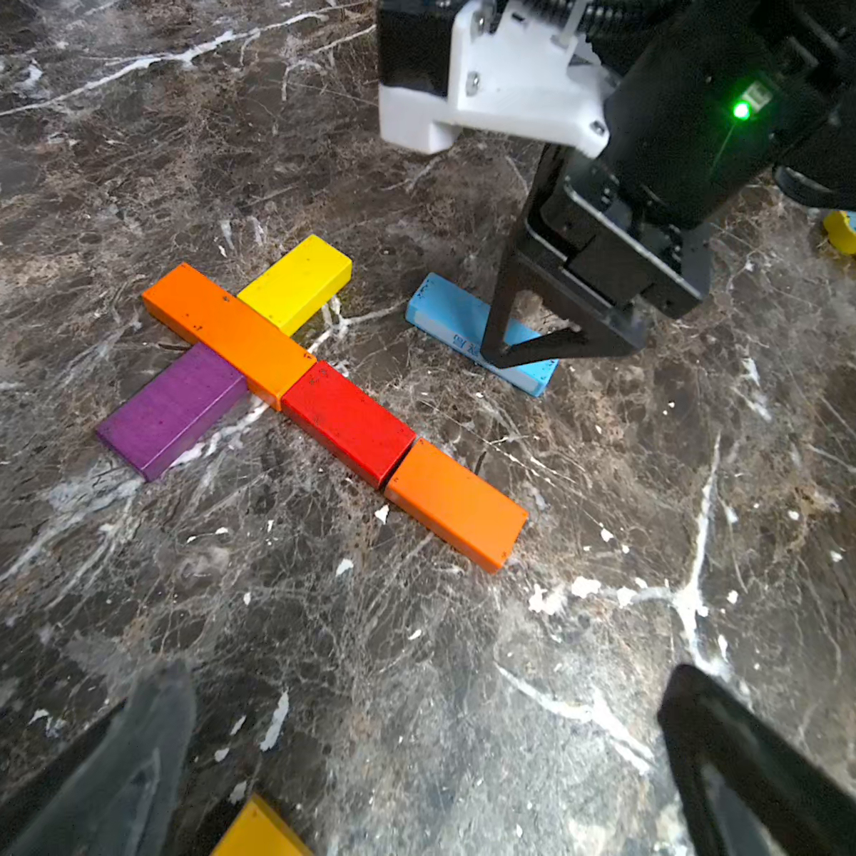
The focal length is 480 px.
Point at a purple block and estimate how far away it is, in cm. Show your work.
Position in the image: (175, 411)
Edge pixels: (149, 382), (199, 439)
Apparent size = sqrt((199 - 149)^2 + (439 - 382)^2) = 76 px
Actual size ≈ 3.3 cm
Depth = focal length * actual size / apparent size = 480 * 3.3 / 76 = 20.8 cm
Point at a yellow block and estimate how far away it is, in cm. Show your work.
Position in the image: (297, 282)
Edge pixels: (278, 261), (321, 308)
Apparent size = sqrt((321 - 278)^2 + (308 - 261)^2) = 64 px
Actual size ≈ 3.3 cm
Depth = focal length * actual size / apparent size = 480 * 3.3 / 64 = 24.8 cm
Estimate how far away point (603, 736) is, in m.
0.197
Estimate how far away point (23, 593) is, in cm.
18.4
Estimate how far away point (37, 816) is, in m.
0.061
